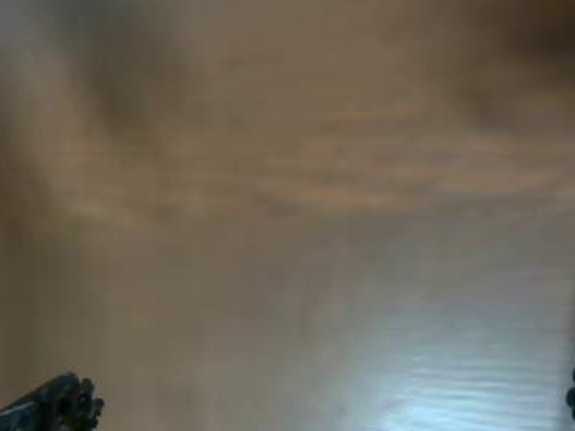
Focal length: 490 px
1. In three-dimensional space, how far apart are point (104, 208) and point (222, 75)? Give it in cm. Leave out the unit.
13.4
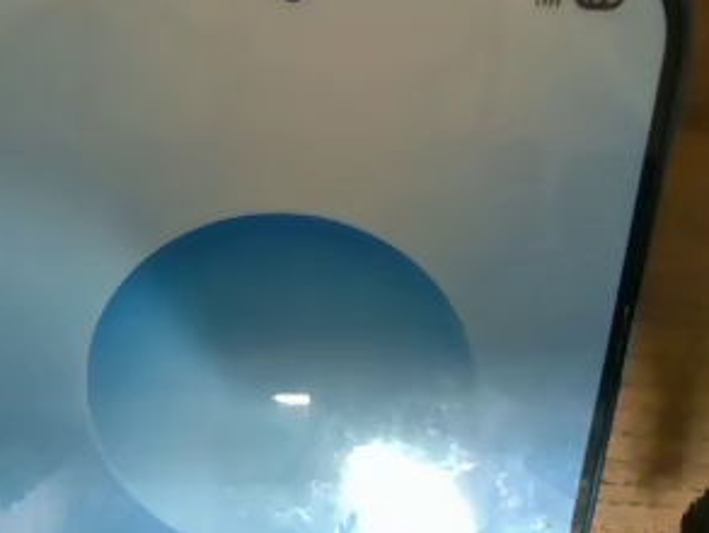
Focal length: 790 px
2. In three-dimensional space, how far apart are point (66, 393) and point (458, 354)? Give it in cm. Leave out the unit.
4.4
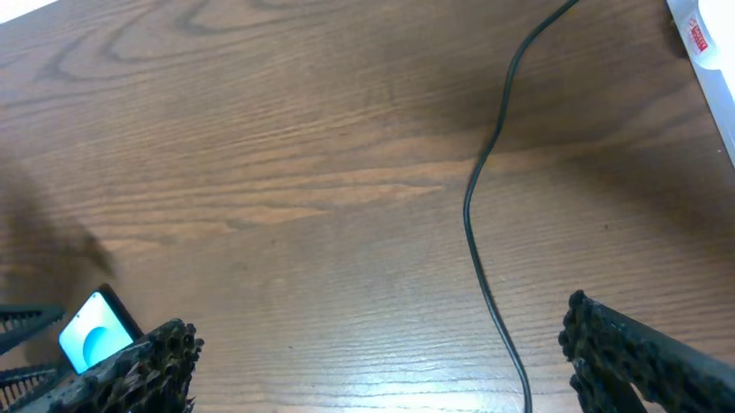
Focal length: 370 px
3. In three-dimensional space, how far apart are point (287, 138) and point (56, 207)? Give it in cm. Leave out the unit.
29.5
